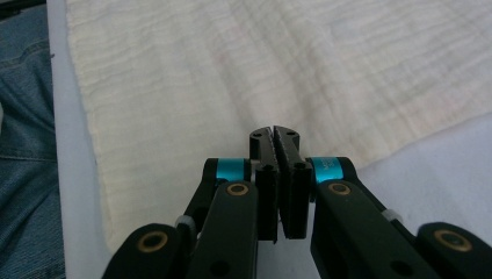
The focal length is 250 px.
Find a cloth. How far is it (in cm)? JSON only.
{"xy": [232, 74], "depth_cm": 13.4}
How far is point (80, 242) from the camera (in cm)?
10.4
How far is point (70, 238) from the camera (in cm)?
10.5
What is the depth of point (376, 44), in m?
0.14
